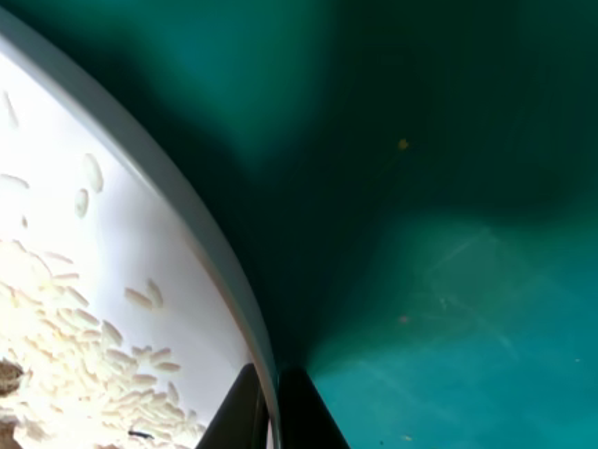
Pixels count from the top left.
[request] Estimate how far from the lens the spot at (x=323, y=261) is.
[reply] 8.1 centimeters.
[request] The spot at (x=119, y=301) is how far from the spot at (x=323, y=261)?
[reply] 4.3 centimeters.
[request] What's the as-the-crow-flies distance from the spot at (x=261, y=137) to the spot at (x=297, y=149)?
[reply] 0.6 centimeters.
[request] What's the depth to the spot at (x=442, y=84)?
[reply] 6.2 centimeters.
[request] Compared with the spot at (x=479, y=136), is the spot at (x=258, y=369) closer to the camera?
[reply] No.
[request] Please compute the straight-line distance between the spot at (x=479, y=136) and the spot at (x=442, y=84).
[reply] 0.9 centimeters.
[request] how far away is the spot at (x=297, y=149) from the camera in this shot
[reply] 7.0 centimeters.
